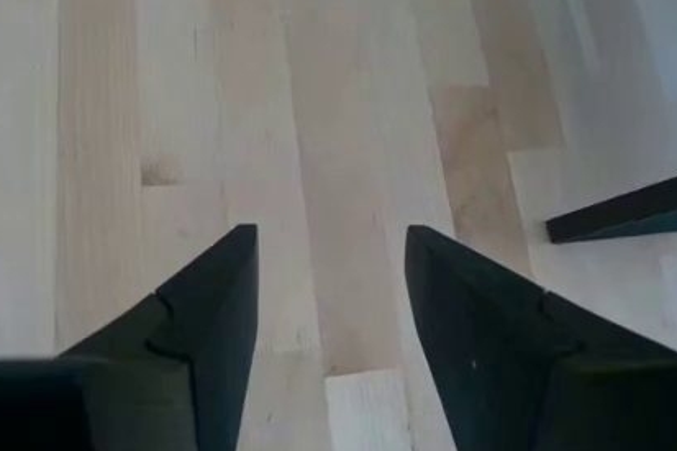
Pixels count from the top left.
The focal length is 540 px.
Compute the distance between the fingertips and the shelf leg at (661,200). Answer in cm. No need to be exact. Answer: 22
